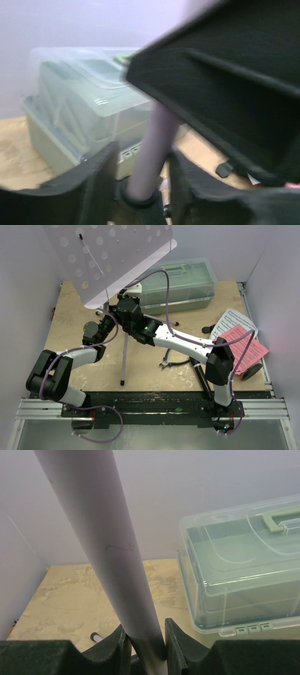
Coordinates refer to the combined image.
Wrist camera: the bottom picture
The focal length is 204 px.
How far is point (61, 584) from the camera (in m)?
0.636
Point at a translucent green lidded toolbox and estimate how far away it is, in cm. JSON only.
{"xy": [268, 562], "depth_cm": 28.8}
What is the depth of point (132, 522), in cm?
55.9
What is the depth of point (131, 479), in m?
0.479
